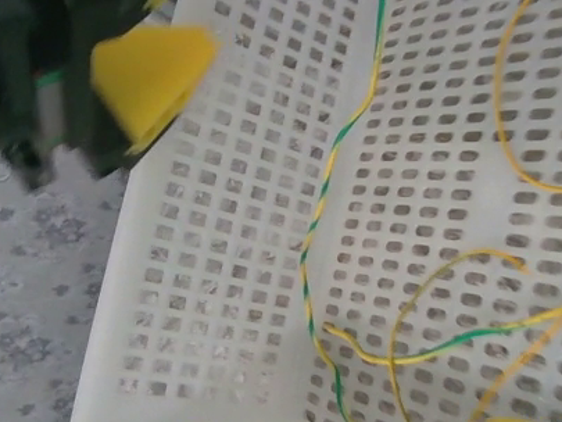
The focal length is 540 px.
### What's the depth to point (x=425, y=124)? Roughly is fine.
28 centimetres.

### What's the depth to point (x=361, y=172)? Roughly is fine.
30 centimetres.

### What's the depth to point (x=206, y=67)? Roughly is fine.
25 centimetres.

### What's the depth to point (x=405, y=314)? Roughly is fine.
25 centimetres.

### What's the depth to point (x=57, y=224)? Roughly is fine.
53 centimetres.

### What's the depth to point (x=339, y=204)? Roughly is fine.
30 centimetres.

